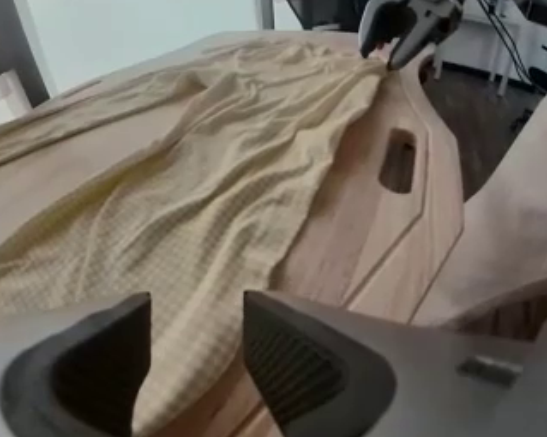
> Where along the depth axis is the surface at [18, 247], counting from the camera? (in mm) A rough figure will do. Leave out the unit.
156
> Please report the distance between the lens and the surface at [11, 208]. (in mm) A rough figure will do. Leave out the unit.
188
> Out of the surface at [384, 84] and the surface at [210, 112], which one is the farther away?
surface at [384, 84]
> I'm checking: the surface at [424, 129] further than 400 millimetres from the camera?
No
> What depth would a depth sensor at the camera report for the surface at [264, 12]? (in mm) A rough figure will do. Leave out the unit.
1528
